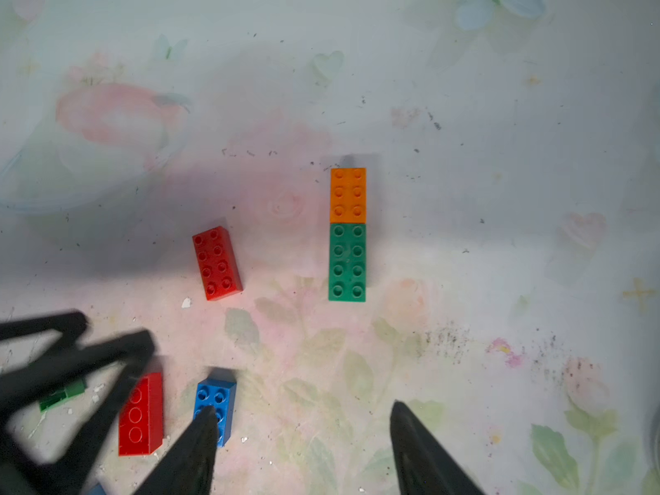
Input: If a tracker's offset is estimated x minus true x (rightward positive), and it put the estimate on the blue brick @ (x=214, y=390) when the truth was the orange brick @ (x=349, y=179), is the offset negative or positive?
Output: negative
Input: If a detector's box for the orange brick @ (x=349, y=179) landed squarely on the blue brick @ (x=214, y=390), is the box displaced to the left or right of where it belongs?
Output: left
